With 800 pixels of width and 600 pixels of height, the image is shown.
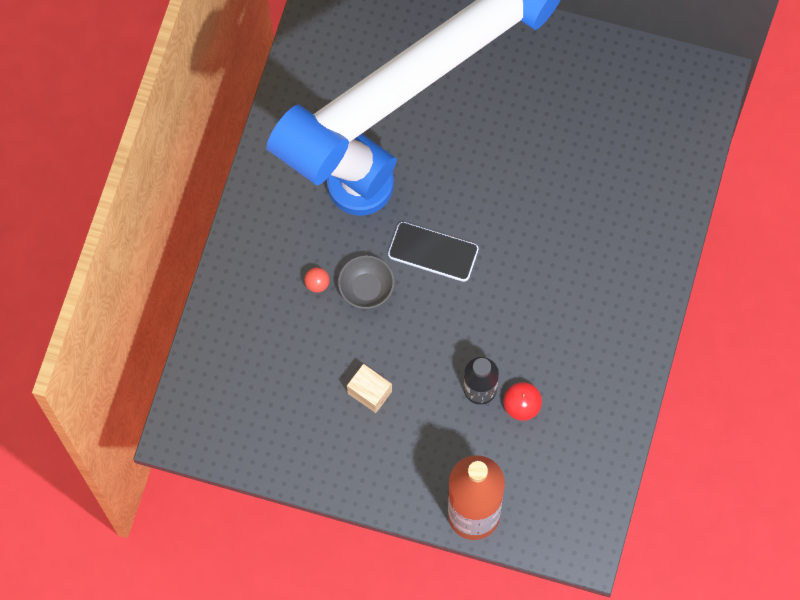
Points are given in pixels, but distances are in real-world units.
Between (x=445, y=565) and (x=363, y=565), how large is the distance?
0.535 feet

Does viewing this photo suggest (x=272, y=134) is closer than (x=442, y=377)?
Yes

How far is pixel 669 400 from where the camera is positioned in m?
4.685

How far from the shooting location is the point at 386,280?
3.989 m

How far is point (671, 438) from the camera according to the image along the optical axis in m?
4.661

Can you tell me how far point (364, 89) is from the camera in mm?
3635

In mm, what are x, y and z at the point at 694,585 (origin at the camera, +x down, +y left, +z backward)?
(566, -584, -4568)

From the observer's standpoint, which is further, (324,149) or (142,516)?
(142,516)

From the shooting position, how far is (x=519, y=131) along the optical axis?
13.403 feet

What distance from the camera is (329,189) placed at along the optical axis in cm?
402.1

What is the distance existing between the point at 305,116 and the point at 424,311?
52.7cm

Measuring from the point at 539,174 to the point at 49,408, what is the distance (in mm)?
976

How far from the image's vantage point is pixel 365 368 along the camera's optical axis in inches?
153.59

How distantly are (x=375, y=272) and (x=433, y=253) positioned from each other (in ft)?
0.349

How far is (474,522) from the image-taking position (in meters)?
3.730

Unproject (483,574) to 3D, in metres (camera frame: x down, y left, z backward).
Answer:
(0.545, -0.166, -4.579)

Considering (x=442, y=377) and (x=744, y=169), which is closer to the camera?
(x=442, y=377)

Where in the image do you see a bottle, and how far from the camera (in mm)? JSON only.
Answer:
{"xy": [475, 497], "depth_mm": 3619}

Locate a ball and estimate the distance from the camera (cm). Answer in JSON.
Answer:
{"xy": [317, 280], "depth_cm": 396.0}
